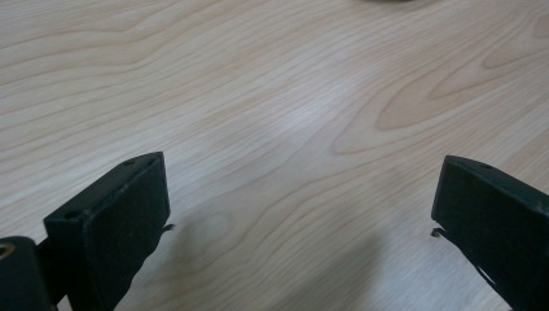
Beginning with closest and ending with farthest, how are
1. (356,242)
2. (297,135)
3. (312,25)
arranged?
(356,242) < (297,135) < (312,25)

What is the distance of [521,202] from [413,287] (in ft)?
0.184

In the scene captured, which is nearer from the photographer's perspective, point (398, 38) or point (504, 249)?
point (504, 249)

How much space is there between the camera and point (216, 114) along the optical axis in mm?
132

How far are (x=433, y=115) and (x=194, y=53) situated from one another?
128 millimetres

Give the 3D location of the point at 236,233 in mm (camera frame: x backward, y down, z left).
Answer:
(-107, 30, 15)

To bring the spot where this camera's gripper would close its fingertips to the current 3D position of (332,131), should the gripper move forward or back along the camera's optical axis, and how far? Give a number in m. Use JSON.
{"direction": "forward", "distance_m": 0.020}

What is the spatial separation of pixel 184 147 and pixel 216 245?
0.147 feet

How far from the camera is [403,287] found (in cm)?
10.3

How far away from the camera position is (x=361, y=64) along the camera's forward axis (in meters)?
0.156

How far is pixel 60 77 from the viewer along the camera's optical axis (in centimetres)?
13.4

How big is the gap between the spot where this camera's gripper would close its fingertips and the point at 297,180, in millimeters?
7

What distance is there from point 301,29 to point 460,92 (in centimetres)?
9.6

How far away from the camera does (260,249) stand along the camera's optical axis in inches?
4.14

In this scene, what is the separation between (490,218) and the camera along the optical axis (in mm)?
71

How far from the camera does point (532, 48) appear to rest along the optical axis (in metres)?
0.178

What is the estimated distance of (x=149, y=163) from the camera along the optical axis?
79mm

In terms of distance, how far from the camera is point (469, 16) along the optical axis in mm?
188

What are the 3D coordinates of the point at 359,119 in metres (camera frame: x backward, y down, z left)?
(-0.138, -0.018, -0.041)

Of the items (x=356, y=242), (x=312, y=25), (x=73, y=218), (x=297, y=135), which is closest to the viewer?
(x=73, y=218)

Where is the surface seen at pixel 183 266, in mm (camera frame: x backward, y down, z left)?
(-100, 39, 33)

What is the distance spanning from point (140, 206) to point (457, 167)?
8.9 centimetres

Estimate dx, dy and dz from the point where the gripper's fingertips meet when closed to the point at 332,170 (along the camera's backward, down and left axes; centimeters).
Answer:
(-1.0, -0.1, -1.6)

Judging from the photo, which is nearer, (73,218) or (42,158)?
(73,218)

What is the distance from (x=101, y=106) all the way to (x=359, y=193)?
122 mm

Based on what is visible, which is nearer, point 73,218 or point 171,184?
point 73,218

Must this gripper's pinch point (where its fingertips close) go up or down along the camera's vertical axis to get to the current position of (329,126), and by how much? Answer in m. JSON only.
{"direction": "up", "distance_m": 0.021}
